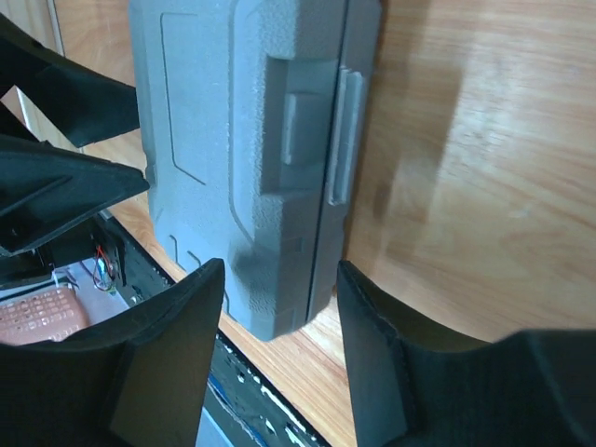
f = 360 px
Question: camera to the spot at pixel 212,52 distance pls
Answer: about 0.126m

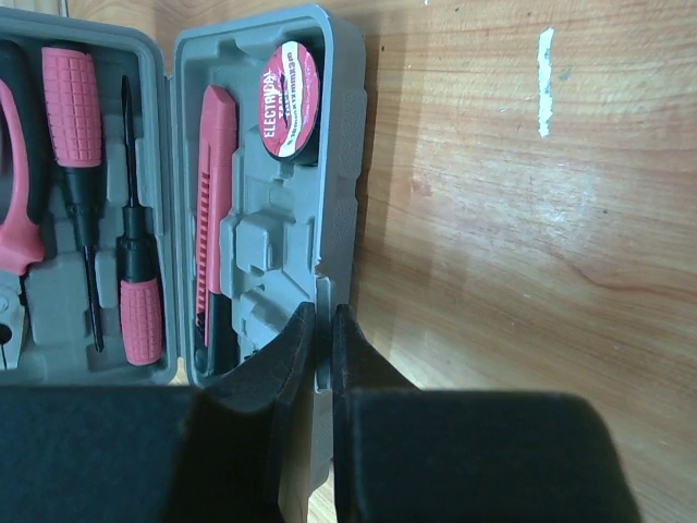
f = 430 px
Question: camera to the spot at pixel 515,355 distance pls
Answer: about 0.125m

